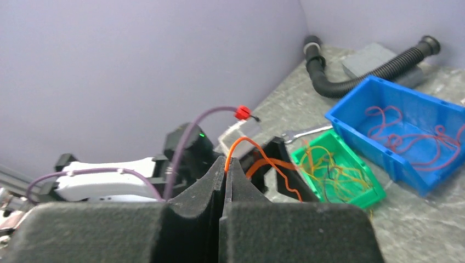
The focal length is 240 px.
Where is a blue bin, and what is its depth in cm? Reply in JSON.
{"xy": [402, 167], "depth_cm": 43.0}
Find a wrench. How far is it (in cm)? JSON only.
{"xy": [291, 135], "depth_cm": 73.0}
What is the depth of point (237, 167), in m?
0.116
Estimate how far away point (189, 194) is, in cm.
8.6
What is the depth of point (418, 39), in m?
0.615
